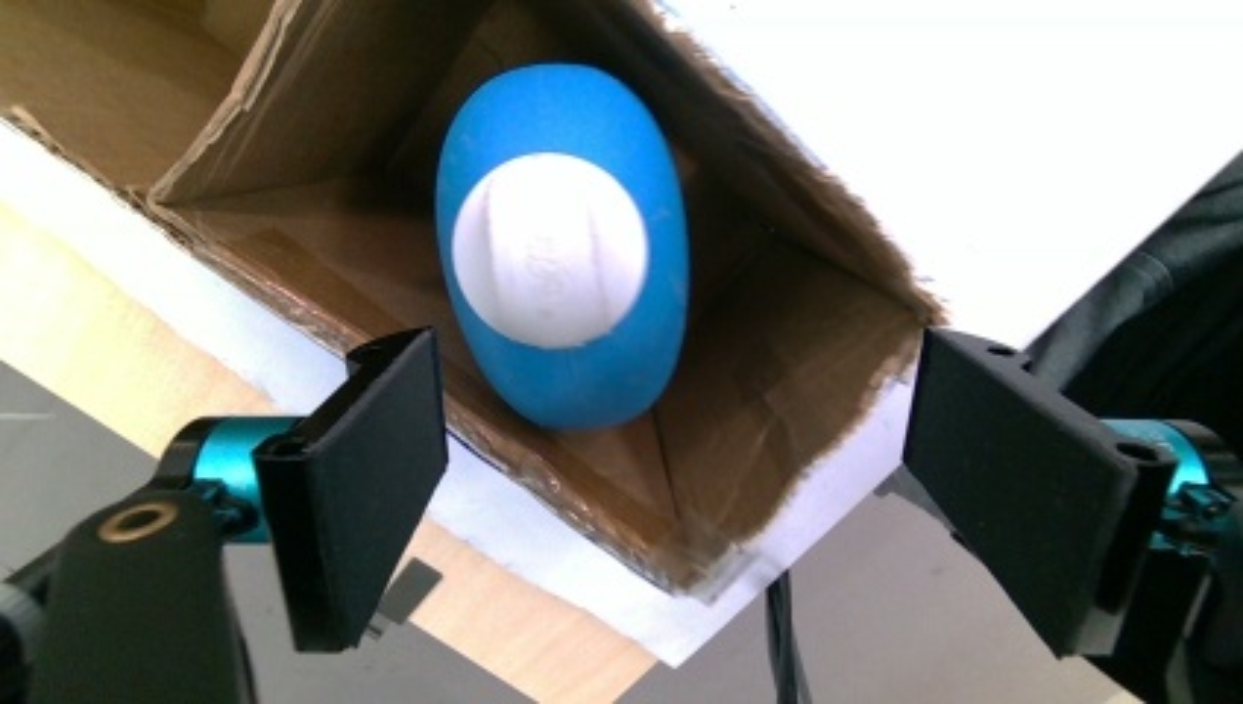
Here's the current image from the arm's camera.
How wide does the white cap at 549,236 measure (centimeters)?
Probably around 3.2 cm.
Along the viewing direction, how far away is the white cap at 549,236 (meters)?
Roughly 0.101 m from the viewpoint.
